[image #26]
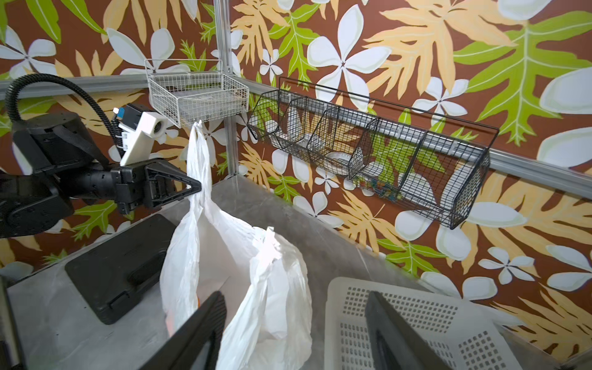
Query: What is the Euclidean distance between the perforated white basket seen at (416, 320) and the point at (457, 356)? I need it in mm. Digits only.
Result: 101
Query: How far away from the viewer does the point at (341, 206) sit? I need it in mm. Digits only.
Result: 735
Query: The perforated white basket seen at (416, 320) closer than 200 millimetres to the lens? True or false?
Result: False
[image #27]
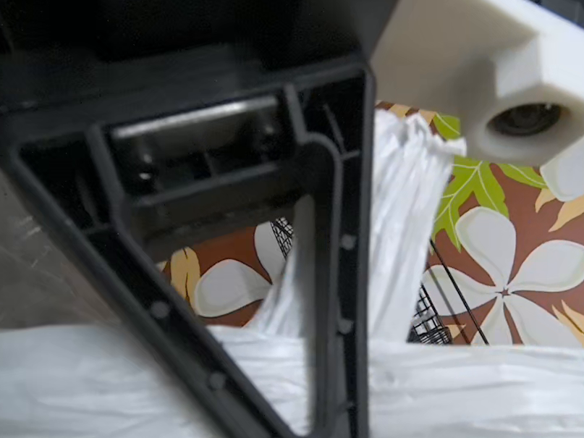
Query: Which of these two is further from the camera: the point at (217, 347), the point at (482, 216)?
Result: point at (482, 216)
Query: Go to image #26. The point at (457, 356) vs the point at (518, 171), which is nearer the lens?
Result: point at (518, 171)
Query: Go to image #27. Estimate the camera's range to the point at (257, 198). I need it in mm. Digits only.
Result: 100
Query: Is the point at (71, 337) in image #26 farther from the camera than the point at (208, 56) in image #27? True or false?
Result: True
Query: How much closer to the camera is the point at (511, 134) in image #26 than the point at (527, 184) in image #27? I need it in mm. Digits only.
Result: 226
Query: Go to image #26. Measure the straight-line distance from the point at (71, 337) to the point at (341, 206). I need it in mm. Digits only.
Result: 743
